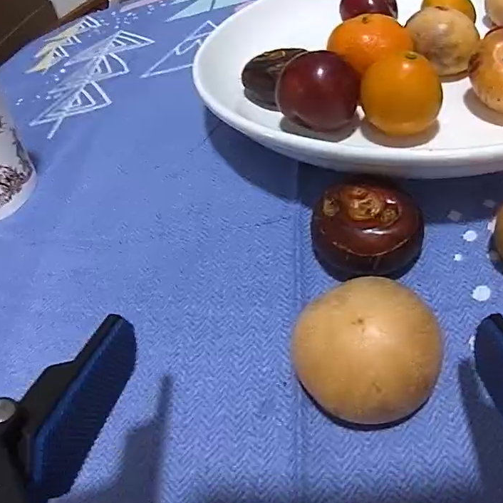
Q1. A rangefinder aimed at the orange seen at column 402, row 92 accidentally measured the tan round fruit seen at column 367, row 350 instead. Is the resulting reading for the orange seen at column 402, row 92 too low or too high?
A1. too low

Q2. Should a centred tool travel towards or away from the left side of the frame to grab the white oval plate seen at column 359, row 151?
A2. away from

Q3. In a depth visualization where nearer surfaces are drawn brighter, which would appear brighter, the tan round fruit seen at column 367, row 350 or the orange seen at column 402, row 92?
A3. the tan round fruit

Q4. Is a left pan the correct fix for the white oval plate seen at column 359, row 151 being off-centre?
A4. no

